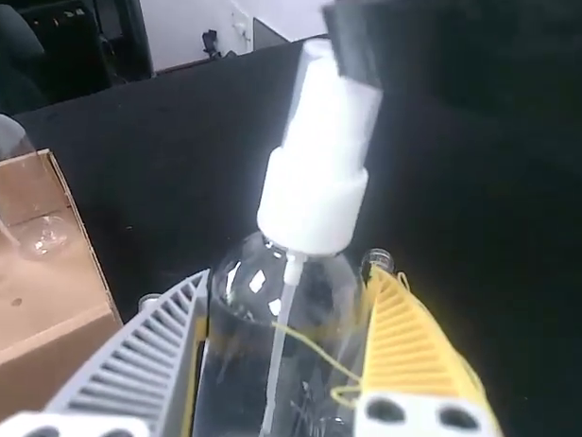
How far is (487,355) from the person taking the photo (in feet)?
0.891

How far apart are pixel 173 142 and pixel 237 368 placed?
0.412 metres

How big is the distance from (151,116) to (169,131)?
0.169ft

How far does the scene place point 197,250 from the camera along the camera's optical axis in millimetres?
353

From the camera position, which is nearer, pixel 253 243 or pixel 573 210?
pixel 253 243

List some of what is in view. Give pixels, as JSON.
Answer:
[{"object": "clear bottle", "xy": [254, 297]}]

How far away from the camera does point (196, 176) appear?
17.16 inches

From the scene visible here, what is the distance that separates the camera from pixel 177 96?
58.0 cm

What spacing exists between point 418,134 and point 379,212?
14.8cm

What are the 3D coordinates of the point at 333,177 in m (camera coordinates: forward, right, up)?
(0.102, 0.010, 0.010)

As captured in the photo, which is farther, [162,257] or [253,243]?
[162,257]

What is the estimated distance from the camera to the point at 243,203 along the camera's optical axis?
39.8cm

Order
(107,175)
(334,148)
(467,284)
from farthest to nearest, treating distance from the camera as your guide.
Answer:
(107,175) > (467,284) > (334,148)

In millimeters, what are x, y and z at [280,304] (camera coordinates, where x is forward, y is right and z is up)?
(110, -3, -22)

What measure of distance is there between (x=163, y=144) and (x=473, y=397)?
459 mm

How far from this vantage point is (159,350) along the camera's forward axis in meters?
0.094

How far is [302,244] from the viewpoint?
107mm

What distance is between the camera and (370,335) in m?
0.103
